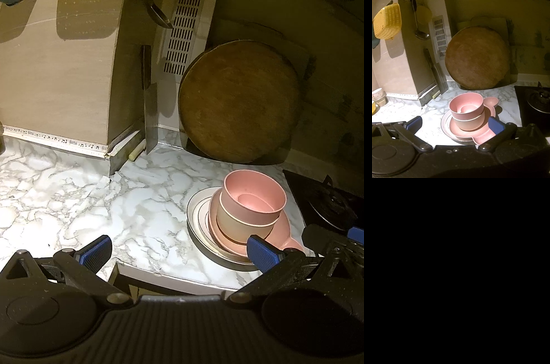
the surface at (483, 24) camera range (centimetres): 55
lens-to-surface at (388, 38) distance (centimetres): 40
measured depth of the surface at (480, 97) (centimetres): 33
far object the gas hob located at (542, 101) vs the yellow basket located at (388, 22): gas hob
